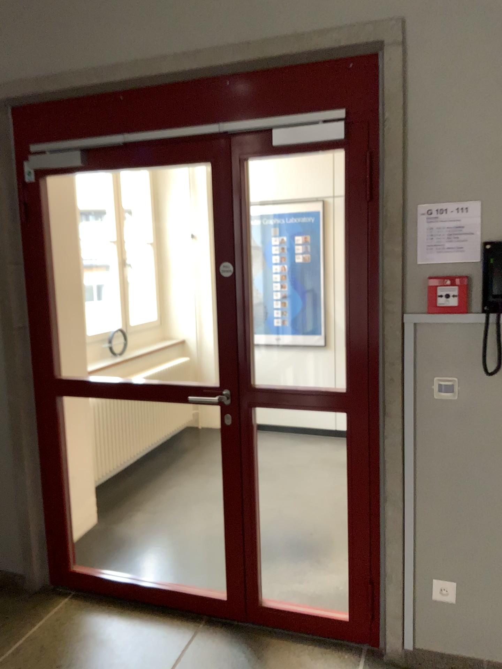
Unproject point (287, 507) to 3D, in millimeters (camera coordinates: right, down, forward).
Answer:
(248, 1184, 3697)

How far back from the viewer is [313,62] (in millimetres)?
2139

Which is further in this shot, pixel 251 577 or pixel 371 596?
pixel 251 577

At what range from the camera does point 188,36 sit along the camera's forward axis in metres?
2.25

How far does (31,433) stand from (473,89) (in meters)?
2.46

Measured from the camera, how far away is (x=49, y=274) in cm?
270

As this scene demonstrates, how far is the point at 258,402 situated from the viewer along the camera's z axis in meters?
2.44

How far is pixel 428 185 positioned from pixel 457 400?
796 mm

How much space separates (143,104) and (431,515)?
2.06 meters

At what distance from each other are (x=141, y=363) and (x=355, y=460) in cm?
299

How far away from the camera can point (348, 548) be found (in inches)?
92.6

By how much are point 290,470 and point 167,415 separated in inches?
47.8

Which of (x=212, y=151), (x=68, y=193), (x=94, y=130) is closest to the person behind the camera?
(x=212, y=151)

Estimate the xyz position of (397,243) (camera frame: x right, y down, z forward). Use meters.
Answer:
(0.55, -0.32, 2.11)

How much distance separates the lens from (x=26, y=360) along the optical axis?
275 cm

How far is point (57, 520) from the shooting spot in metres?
2.84

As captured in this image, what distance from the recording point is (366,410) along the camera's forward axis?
7.37 ft

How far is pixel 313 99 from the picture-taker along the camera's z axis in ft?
7.11

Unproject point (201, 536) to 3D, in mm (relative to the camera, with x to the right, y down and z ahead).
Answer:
(-287, 1233, 3320)

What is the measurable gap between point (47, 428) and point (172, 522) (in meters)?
1.15

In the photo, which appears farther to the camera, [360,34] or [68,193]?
[68,193]

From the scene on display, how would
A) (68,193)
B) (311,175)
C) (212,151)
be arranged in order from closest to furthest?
(212,151) < (68,193) < (311,175)

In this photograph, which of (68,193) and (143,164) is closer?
(143,164)
